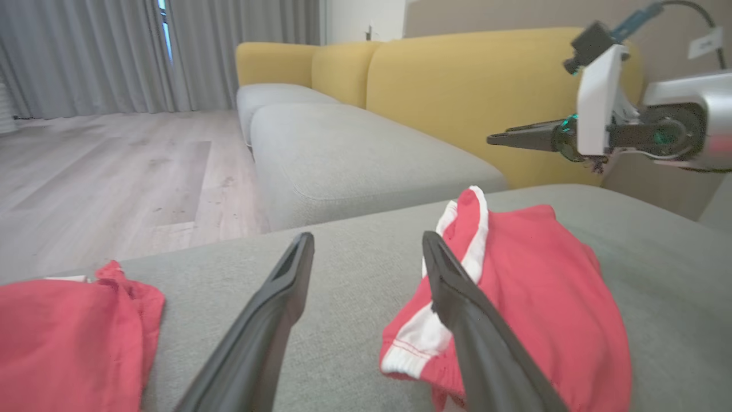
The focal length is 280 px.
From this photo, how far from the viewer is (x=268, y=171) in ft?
2.463

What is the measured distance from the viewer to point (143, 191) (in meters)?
1.224

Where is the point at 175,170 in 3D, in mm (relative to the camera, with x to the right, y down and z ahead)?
(-1009, -258, 1454)

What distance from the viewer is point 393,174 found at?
604mm

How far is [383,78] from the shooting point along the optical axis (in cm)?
133.5

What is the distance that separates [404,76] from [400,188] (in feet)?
2.633

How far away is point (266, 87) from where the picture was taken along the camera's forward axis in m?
1.991

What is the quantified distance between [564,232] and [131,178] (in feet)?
5.722

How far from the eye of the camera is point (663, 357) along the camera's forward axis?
0.659 feet

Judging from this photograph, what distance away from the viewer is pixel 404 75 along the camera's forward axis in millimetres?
1174

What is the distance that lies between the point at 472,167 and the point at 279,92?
1.466 metres

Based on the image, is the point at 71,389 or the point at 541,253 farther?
the point at 541,253

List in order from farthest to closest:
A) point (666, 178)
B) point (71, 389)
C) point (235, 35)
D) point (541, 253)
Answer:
point (235, 35) → point (666, 178) → point (541, 253) → point (71, 389)

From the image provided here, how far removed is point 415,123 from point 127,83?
3016 millimetres

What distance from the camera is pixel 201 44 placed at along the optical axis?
8.843 ft

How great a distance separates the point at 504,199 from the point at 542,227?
0.182 m

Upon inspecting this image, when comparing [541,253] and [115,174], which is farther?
[115,174]

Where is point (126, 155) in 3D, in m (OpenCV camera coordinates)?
(-1.426, -0.375, 1.610)

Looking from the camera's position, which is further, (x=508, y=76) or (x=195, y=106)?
(x=195, y=106)

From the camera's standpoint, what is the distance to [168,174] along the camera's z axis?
1.396m

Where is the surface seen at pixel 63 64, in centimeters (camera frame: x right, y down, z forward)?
(-271.6, -138.9, 232.4)

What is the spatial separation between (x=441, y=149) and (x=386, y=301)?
2.086 feet

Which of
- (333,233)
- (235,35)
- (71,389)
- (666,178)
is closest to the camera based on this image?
(71,389)
